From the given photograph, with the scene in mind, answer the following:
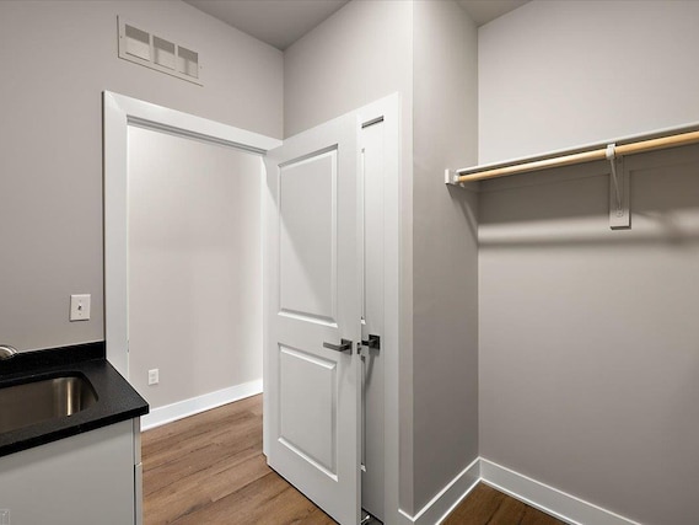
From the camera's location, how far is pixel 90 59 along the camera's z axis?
1516 millimetres

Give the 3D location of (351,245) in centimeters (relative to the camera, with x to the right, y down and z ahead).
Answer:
(1, -8, 157)

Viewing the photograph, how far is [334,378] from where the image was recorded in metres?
1.71

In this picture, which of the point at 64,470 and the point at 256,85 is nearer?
the point at 64,470

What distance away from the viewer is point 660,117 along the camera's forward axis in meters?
1.48

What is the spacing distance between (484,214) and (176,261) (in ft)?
7.80

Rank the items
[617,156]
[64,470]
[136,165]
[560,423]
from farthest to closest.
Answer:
[136,165], [560,423], [617,156], [64,470]

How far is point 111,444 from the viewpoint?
100cm

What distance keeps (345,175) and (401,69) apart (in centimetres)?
54

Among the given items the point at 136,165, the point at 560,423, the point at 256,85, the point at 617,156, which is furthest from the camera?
the point at 136,165

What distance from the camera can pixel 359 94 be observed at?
1.79 m

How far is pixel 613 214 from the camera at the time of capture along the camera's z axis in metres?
1.58

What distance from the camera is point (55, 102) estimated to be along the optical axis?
1434mm

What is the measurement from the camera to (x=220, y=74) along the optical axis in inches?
76.3

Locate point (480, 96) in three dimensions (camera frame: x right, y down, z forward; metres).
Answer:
(0.75, -0.95, 2.02)

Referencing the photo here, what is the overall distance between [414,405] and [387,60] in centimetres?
159

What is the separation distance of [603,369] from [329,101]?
1911 millimetres

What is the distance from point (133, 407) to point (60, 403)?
1.87 ft

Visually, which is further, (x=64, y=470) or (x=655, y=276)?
(x=655, y=276)

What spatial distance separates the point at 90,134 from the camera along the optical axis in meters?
1.51

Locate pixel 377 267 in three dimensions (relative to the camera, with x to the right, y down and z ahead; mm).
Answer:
(140, 24, 1743)

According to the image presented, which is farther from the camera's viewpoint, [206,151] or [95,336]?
[206,151]

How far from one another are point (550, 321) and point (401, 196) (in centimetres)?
101
